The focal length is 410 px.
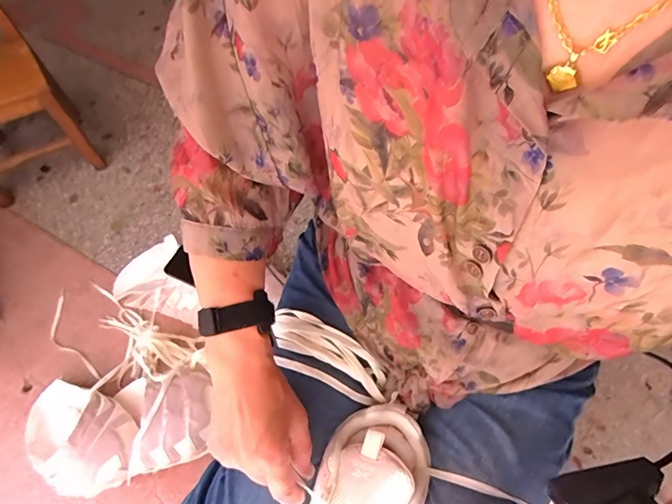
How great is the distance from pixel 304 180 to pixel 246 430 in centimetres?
19.8

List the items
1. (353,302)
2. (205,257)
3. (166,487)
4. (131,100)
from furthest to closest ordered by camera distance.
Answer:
1. (131,100)
2. (166,487)
3. (353,302)
4. (205,257)

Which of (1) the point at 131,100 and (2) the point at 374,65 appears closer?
(2) the point at 374,65

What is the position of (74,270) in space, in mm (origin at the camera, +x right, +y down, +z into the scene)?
(-652, 45, 1036)

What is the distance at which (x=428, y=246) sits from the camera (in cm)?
24.3

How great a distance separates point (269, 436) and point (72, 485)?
0.592 m

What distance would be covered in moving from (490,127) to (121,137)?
1.338 meters

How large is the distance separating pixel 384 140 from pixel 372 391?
301mm

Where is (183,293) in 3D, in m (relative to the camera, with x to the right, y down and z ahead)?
(-0.318, 0.088, 0.862)

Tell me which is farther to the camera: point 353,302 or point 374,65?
point 353,302

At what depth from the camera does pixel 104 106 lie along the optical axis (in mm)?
1336

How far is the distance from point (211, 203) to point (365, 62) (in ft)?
0.578

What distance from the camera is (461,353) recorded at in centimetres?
34.0

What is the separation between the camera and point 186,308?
0.879 metres

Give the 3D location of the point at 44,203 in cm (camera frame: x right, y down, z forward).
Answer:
(-79.9, -13.2, 114.2)

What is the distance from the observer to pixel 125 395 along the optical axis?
789 millimetres

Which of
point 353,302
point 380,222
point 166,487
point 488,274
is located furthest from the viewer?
point 166,487

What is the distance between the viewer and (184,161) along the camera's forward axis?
12.57 inches

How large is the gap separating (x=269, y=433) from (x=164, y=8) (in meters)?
1.798

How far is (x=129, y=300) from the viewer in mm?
925

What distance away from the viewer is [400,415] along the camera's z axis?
1.345 feet

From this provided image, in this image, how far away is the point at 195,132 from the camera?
11.01 inches
